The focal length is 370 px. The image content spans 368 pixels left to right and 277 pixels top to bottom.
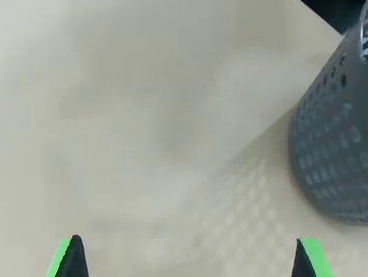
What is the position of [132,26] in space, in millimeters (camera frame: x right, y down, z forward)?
(-68, -147, 467)

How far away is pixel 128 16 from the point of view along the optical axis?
470mm

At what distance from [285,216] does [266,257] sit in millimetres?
55

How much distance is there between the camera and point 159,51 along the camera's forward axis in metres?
0.46

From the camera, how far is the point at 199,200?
16.58 inches

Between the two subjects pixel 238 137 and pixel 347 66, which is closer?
pixel 347 66

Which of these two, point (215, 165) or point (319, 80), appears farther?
point (215, 165)

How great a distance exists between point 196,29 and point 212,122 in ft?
0.43

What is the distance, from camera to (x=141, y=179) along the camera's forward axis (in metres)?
0.42

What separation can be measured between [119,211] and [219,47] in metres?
0.24

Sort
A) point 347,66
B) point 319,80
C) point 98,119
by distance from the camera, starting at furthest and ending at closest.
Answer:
1. point 98,119
2. point 319,80
3. point 347,66

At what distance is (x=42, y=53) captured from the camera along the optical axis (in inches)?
17.21

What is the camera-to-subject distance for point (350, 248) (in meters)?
0.43

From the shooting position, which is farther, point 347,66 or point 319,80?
point 319,80

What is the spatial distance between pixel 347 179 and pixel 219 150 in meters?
0.16

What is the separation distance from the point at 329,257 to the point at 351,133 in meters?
0.21

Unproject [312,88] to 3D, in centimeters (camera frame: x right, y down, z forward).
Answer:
(14.0, -5.5, 38.7)

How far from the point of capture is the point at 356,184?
1.016 ft

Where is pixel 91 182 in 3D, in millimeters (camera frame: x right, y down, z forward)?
(-105, 49, 407)

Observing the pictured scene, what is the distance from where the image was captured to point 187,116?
17.54 inches

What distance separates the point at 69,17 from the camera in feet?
1.50

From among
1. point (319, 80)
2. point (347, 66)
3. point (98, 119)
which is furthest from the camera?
point (98, 119)

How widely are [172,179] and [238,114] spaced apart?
4.59 inches
